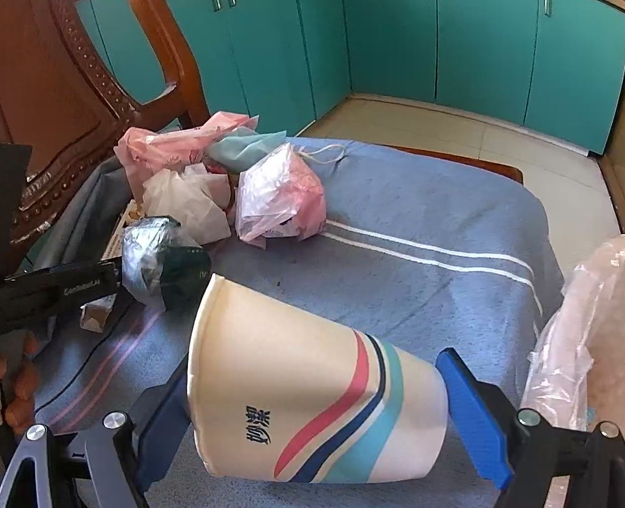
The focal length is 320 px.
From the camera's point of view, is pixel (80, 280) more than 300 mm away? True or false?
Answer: False.
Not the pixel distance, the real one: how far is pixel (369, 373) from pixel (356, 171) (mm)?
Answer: About 222 mm.
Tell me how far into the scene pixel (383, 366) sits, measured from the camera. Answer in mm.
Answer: About 95 mm.
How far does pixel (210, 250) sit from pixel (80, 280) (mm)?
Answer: About 120 mm.
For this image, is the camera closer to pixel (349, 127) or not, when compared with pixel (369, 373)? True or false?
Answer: False.
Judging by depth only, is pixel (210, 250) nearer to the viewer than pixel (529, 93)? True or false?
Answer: True.
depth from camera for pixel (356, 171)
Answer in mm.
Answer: About 282 mm.
